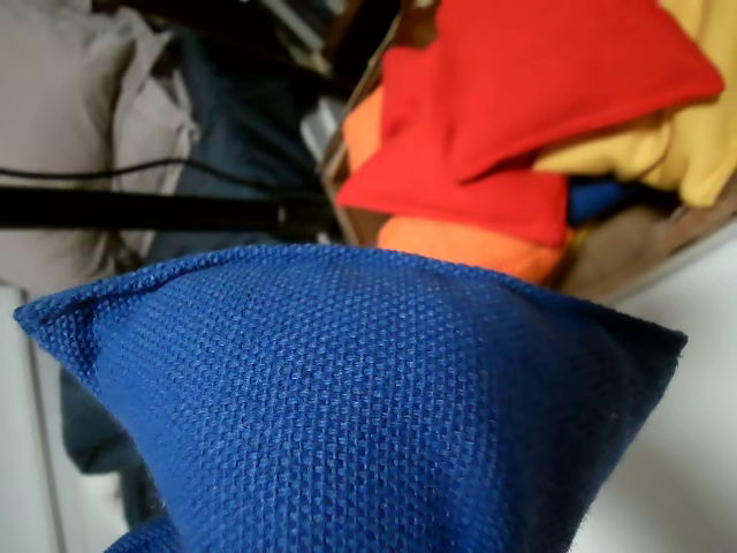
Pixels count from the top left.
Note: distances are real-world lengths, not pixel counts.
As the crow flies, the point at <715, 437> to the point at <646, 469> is 4.1 cm.
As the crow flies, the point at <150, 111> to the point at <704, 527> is 69.3 cm.
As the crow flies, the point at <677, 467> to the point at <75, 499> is 84.7 cm.
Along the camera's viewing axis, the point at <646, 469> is 22.0 cm out.
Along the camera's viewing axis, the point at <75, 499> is 67.0 cm out.
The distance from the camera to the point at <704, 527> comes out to 20.3 cm.
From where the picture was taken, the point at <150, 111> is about 55.2 cm away.
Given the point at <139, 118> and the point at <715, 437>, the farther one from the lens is the point at <139, 118>.
